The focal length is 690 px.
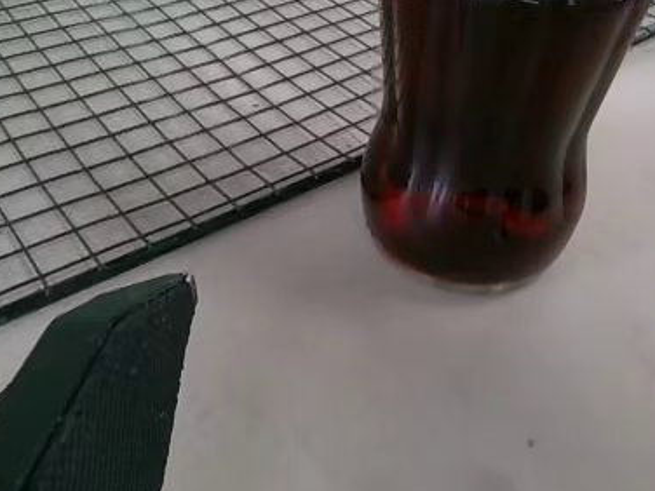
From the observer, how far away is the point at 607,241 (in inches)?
7.57

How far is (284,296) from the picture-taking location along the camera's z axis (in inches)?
6.97

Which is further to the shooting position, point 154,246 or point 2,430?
point 154,246

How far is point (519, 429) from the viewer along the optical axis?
0.147 metres

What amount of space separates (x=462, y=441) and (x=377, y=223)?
0.065m

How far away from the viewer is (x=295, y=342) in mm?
166

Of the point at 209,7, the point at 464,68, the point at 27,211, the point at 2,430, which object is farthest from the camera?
the point at 209,7

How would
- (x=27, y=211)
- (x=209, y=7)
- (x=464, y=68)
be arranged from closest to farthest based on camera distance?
(x=464, y=68), (x=27, y=211), (x=209, y=7)

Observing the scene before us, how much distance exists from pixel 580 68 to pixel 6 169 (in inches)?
6.49

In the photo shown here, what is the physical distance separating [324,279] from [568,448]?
0.240 feet

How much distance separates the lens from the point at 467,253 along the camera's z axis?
0.176 metres

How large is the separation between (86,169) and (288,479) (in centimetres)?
12.0

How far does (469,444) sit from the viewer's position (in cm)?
14.5

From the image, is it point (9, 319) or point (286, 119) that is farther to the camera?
point (286, 119)

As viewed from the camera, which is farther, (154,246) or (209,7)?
(209,7)

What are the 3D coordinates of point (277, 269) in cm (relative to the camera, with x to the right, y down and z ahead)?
(-1.3, 0.6, 18.5)

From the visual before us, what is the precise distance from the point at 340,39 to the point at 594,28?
157 mm

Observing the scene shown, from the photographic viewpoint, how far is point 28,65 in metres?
0.261

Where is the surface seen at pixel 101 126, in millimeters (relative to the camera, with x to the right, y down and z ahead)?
(-73, -39, 231)

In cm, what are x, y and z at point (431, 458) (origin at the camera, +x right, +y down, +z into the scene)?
(2.2, 4.4, 14.2)

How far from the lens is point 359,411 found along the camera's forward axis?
0.151m

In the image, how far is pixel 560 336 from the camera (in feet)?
0.546

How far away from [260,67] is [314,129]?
46mm
